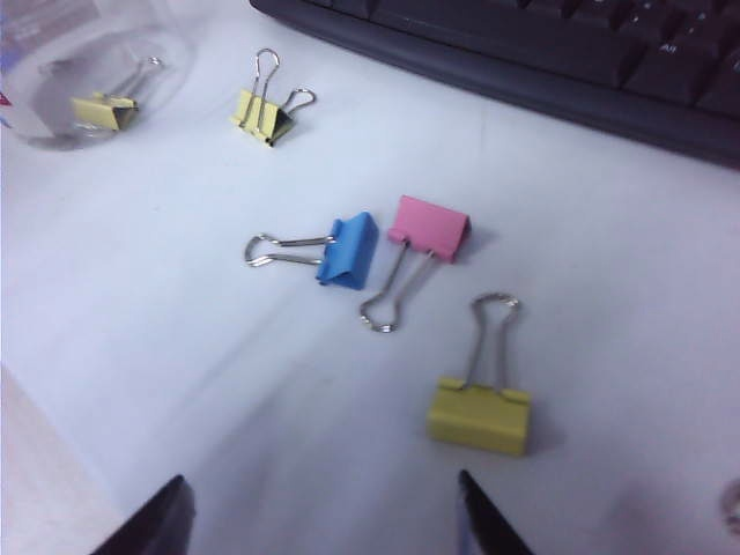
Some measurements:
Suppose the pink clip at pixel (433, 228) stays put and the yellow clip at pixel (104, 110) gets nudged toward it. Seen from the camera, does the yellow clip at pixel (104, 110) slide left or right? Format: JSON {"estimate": "right"}
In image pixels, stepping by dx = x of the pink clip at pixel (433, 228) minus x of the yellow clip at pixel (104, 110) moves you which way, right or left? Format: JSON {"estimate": "right"}
